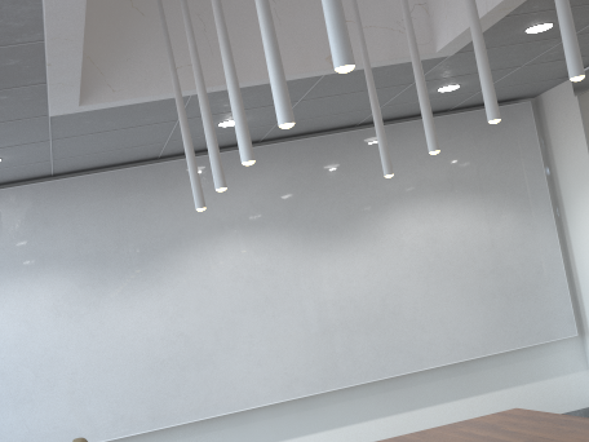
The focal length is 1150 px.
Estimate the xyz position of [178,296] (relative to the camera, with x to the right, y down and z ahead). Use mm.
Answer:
(-1090, 718, 10875)

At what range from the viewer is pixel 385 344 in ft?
36.8

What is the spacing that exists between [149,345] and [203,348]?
51 centimetres

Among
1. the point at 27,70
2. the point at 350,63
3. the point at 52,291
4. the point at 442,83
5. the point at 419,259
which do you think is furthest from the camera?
the point at 419,259

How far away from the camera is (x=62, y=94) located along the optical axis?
7431 mm

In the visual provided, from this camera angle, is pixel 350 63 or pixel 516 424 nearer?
pixel 350 63

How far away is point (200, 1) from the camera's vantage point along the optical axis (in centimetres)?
814

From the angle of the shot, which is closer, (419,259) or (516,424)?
(516,424)

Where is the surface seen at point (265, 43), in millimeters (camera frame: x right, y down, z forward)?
(-117, -726, 4755)

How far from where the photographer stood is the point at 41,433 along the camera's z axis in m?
10.5

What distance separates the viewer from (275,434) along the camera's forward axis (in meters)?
11.1

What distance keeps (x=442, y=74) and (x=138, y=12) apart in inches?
107

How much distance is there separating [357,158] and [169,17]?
3686 millimetres

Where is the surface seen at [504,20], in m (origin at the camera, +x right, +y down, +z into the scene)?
(1.43, -1.36, 7.82)

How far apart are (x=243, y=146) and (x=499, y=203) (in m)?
6.36

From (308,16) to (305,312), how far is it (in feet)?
12.0

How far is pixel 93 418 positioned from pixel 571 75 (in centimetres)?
683

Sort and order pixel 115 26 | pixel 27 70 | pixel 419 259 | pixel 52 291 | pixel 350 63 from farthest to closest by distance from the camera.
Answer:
pixel 419 259, pixel 52 291, pixel 115 26, pixel 27 70, pixel 350 63

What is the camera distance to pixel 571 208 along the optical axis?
38.1 feet

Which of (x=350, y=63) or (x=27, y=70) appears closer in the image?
(x=350, y=63)

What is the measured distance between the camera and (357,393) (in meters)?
11.3

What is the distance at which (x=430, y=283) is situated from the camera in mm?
11386

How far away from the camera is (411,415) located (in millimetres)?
11415
